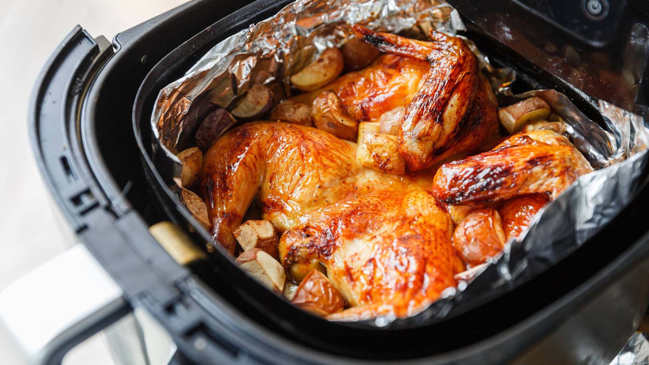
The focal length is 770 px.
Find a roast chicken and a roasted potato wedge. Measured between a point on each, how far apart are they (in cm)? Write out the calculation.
Roast chicken: at (385, 208), depth ≈ 43.5 cm
Roasted potato wedge: at (524, 114), depth ≈ 48.0 cm
Offset across the image ≈ 10.6 cm
Depth offset = 48.0 - 43.5 = 4.5 cm
Total distance = √(offset across the image² + depth offset²) = √(10.6² + 4.5²) = 11.5 cm
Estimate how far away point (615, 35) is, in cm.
39.7
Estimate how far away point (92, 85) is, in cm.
42.2
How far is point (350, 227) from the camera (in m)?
0.43
